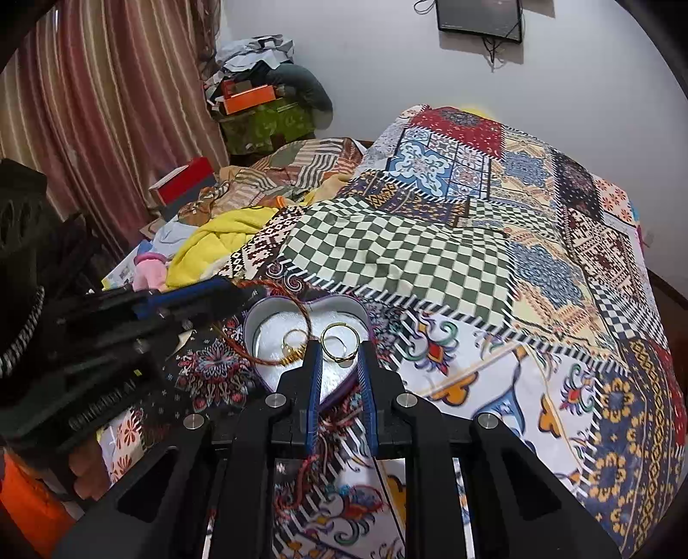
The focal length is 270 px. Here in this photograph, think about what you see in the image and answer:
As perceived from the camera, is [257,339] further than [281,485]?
Yes

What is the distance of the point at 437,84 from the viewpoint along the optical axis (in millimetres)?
987

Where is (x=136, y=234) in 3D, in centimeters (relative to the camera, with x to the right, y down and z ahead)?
(-121.1, -30.5, 126.4)

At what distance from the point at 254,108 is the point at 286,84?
0.236 metres

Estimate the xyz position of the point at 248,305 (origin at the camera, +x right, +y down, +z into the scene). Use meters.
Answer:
(-0.082, 0.020, 0.242)

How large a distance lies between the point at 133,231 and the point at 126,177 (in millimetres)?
339

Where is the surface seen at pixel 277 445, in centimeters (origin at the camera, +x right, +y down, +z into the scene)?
(-1.6, 4.5, 6.4)

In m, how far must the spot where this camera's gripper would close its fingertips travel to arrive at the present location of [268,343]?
0.091

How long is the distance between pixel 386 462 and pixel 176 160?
1.847 metres

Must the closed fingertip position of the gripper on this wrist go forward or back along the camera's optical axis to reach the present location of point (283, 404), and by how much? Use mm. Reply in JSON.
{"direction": "back", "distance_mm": 54}

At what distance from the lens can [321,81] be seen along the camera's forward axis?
1280mm

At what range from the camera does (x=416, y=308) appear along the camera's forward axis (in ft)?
0.702

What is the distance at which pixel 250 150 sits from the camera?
1.424m

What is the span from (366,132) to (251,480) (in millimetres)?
1712

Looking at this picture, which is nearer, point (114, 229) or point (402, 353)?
point (402, 353)

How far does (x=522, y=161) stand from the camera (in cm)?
46.4

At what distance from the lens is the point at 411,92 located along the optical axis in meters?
1.098

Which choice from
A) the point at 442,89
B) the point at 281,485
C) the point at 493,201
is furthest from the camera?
the point at 442,89

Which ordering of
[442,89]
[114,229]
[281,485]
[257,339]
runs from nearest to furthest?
[281,485], [257,339], [442,89], [114,229]

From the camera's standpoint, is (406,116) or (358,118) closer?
(406,116)

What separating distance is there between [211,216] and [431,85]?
1.219 metres

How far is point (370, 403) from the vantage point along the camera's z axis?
0.081m

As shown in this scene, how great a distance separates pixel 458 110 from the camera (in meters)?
0.568

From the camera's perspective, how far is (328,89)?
51.55 inches

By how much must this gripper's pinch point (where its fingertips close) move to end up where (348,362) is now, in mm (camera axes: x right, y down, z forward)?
(8, 20, 56)

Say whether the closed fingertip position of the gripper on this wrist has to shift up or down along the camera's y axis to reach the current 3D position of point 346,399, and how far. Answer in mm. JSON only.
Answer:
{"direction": "down", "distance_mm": 52}

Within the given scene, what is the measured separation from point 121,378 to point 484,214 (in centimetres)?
47.2
